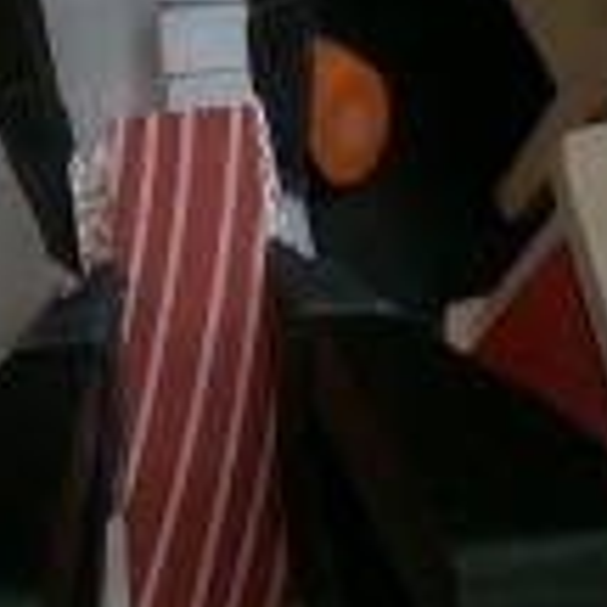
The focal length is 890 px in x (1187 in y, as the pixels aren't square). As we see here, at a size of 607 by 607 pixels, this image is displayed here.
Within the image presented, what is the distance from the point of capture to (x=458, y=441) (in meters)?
0.09

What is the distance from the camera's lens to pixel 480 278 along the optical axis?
0.34 m

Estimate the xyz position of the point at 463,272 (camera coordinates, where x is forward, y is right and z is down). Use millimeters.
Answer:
(342, 58, -9)

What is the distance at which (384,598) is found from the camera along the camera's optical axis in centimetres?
11.6

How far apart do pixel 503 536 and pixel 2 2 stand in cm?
13.2

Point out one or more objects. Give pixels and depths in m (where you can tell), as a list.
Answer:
- rice (193, 25): 0.320 m
- salmon (199, 559)

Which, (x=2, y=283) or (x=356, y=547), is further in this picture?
(x=2, y=283)

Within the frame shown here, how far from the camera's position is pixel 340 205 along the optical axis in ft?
1.12

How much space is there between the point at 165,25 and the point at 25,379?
232mm

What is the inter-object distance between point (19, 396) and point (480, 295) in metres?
0.26

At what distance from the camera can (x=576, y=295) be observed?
0.807ft

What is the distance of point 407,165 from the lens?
0.35 m

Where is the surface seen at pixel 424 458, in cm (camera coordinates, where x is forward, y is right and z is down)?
(9.0, 1.1, 1.1)

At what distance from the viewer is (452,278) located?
34.1cm

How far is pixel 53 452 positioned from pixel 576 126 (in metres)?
0.23

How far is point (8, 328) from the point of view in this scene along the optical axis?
0.31 m
